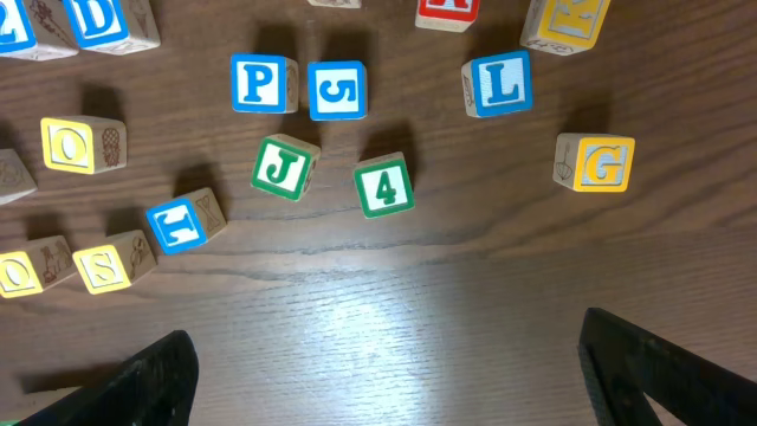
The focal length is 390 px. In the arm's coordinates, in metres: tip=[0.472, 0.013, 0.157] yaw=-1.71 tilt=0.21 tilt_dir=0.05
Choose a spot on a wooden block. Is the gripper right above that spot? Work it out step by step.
Wooden block: pixel (36, 266)
Going straight down, the gripper lands at: (385, 220)
Gap right in the picture ~ -0.226 m
Gap up in the picture ~ -0.035 m
Picture right, in the arm's axes = (cos(yaw), sin(yaw)) = (cos(-1.71), sin(-1.71)) = (-0.139, -0.990)
Picture up, in the arm's axes = (-sin(yaw), cos(yaw)) = (0.990, -0.139)
Move = gap right * picture right + gap up * picture up = -0.226 * (-0.139, -0.990) + (-0.035) * (0.990, -0.139) = (-0.003, 0.229) m
Target = tip + move = (0.472, 0.013) + (-0.003, 0.229) = (0.469, 0.242) m
Distance to move = sqrt((-0.003)**2 + 0.229**2) = 0.229 m
Lined up (within 0.02 m)? 0.229 >= 0.02, so no
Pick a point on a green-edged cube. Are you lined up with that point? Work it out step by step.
Green-edged cube: pixel (288, 155)
Going straight down, the gripper lands at: (385, 220)
Gap right in the picture ~ -0.055 m
Gap up in the picture ~ 0.038 m
Picture right, in the arm's axes = (cos(yaw), sin(yaw)) = (cos(-1.71), sin(-1.71)) = (-0.139, -0.990)
Picture up, in the arm's axes = (-sin(yaw), cos(yaw)) = (0.990, -0.139)
Move = gap right * picture right + gap up * picture up = -0.055 * (-0.139, -0.990) + 0.038 * (0.990, -0.139) = (0.045, 0.049) m
Target = tip + move = (0.472, 0.013) + (0.045, 0.049) = (0.517, 0.062) m
Distance to move = sqrt(0.045**2 + 0.049**2) = 0.067 m
Lined up (within 0.02 m)? 0.067 >= 0.02, so no
